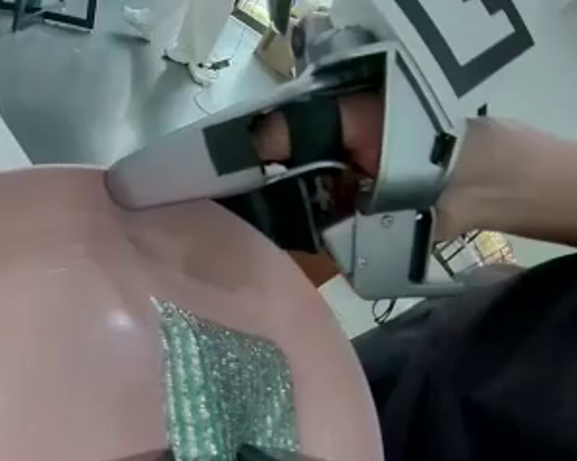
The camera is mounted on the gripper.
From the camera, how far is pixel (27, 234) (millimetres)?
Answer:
107 mm
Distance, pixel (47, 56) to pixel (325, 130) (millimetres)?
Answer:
1651 mm
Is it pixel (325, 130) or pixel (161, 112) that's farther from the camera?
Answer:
Pixel (161, 112)
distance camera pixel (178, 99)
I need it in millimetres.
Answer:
1405 mm
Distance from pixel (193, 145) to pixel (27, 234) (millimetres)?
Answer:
93 mm
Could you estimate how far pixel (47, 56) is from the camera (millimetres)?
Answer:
1039 mm
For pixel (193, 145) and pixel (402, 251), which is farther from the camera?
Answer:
Pixel (402, 251)
